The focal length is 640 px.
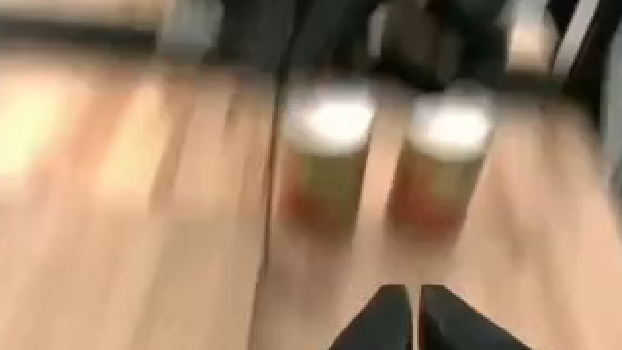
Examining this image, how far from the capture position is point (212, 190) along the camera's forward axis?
530 mm

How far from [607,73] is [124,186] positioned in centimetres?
47.2

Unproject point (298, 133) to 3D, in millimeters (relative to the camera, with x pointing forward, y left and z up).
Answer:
(446, 8, 28)

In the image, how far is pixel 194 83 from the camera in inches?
25.35

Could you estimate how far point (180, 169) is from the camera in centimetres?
54.8

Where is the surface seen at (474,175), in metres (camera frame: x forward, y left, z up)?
(0.467, -0.122, 0.000)

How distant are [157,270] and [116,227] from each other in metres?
0.048

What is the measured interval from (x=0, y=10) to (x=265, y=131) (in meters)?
0.322

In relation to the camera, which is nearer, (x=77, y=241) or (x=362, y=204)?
(x=77, y=241)

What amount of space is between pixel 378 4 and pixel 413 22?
1.84 inches

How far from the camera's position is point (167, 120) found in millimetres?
595

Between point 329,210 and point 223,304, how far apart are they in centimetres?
12.2

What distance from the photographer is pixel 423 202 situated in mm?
486

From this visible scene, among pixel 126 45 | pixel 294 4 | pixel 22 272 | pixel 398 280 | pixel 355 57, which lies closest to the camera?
pixel 294 4

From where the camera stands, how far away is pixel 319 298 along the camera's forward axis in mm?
456

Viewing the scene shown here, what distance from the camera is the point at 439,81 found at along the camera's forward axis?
31.8cm

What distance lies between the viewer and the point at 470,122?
46.5 cm

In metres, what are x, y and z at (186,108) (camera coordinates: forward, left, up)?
(0.612, 0.116, 0.062)

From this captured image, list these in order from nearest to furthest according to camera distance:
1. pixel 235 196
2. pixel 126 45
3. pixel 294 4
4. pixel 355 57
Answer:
1. pixel 294 4
2. pixel 355 57
3. pixel 235 196
4. pixel 126 45

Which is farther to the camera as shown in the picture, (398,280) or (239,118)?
(239,118)

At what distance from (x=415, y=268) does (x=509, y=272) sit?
0.248 feet

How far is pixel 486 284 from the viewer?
1.563 ft

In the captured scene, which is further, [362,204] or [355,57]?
[362,204]
